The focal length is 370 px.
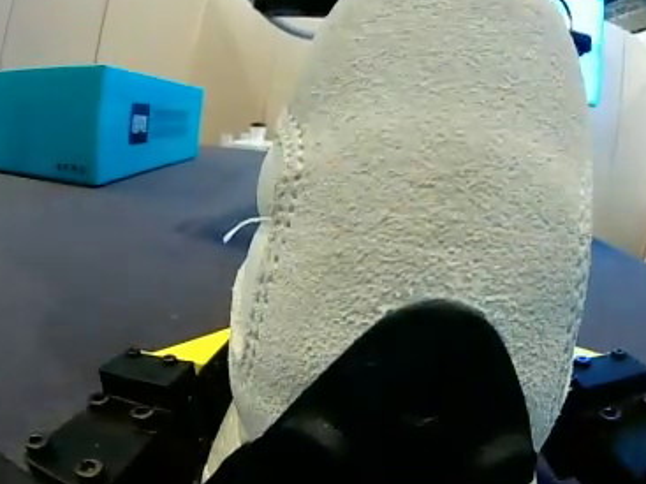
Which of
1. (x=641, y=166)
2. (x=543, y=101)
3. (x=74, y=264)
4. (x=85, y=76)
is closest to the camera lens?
(x=543, y=101)

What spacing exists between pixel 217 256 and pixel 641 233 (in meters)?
3.079

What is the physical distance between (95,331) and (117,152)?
1.123 ft

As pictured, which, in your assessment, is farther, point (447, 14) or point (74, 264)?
point (74, 264)

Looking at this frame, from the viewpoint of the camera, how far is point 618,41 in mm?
1631

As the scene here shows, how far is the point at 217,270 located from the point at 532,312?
0.208 metres

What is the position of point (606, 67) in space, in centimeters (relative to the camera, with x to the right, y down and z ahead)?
(180.4, -108.6, 168.3)

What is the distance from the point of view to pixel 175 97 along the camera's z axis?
21.96 inches

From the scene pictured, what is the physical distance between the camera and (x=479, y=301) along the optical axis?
0.054 meters

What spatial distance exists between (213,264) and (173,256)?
0.105 feet

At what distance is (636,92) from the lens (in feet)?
5.729

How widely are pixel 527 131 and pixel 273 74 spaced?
7.972ft

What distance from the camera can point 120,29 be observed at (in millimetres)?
1918

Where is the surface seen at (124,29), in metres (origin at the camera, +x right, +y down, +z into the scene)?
(-1.399, -1.335, 1.936)

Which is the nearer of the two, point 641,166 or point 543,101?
point 543,101

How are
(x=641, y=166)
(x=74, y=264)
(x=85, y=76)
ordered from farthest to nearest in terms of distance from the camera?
(x=641, y=166) > (x=85, y=76) > (x=74, y=264)

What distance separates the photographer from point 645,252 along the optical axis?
209.0cm

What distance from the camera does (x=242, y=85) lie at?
90.50 inches

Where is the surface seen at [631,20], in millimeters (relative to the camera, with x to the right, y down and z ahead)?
(3088, -2195, 2292)

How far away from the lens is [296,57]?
84.39 inches

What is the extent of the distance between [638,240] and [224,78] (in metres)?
3.305

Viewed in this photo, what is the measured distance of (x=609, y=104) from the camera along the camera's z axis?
1760mm

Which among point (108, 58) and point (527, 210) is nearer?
point (527, 210)
